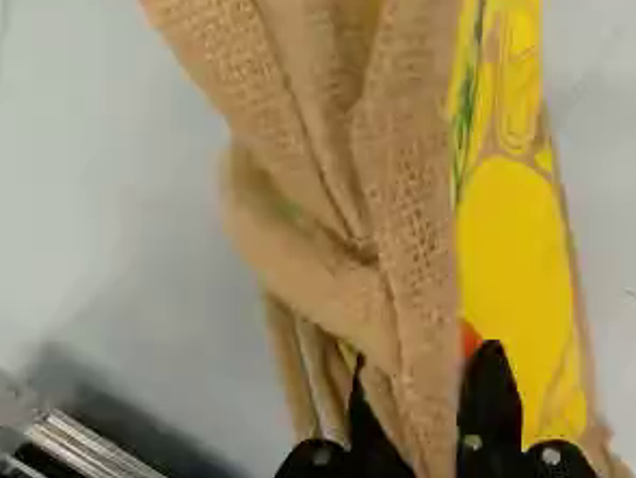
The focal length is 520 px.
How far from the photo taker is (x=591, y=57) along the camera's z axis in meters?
0.344

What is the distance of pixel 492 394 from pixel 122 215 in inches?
15.13

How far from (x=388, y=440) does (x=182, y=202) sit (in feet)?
1.159

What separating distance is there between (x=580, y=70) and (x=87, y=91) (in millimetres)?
368

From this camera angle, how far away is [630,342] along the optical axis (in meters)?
0.403

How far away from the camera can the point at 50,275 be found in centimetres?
49.5

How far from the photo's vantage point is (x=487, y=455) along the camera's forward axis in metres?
0.120

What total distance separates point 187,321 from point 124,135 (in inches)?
6.31

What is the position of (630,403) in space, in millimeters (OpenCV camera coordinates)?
(278, 149, 420)

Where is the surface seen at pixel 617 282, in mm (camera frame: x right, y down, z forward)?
(246, 36, 389)

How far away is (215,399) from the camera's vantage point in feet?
1.651

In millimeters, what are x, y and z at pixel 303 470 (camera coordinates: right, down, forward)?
(-3, 54, 125)

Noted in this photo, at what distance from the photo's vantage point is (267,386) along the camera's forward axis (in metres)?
0.489

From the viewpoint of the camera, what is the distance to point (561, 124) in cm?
36.3

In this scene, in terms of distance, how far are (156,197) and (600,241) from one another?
1.174 feet

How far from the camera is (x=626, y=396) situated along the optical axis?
419 millimetres

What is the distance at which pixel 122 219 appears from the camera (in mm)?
464
